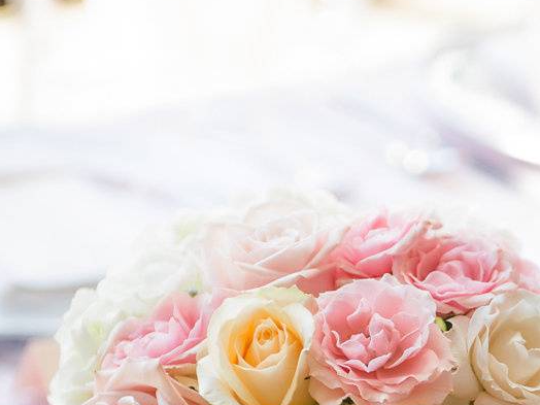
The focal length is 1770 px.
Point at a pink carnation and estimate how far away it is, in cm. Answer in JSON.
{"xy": [378, 348], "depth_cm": 79.2}
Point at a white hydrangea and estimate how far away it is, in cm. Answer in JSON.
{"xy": [119, 306], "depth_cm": 86.4}
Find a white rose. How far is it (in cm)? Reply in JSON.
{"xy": [276, 242], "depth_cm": 85.4}
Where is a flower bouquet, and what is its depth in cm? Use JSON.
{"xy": [322, 324], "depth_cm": 80.4}
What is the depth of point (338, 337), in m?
0.797
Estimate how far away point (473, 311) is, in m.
0.832
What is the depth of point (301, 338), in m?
0.800
